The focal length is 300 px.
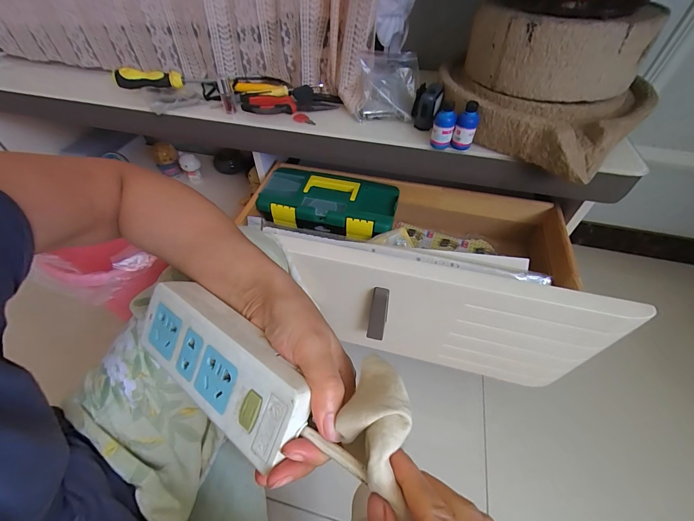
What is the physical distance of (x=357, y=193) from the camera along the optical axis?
0.565 metres

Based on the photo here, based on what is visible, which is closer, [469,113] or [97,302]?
[469,113]

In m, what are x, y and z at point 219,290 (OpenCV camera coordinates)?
(-0.107, 0.025, 0.256)

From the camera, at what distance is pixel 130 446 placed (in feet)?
1.113

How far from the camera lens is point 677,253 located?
843 millimetres

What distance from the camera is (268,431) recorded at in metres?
0.182

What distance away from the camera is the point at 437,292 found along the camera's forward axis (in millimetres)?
386

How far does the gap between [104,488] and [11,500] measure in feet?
0.360

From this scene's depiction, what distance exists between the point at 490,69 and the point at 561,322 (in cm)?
34.5

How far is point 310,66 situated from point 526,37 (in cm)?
33.4

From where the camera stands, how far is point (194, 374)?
0.216 metres

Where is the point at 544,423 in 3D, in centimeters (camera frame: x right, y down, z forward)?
(71.8, 59.1, 110.7)

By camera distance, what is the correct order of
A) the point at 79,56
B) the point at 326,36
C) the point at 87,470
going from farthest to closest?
the point at 79,56
the point at 326,36
the point at 87,470

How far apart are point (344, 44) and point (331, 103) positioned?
0.086 m

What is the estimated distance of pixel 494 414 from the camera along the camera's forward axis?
4.080 ft

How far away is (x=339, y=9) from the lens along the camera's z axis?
459 millimetres

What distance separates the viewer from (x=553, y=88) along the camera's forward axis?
0.383 meters

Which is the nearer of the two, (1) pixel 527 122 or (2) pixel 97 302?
(1) pixel 527 122

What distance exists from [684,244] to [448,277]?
0.903m

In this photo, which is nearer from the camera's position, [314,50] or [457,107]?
[457,107]

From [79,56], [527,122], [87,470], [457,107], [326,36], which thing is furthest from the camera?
[79,56]

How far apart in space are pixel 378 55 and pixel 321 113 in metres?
0.125

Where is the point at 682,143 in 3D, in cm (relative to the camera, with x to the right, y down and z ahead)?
(74.9, -26.0, 68.1)
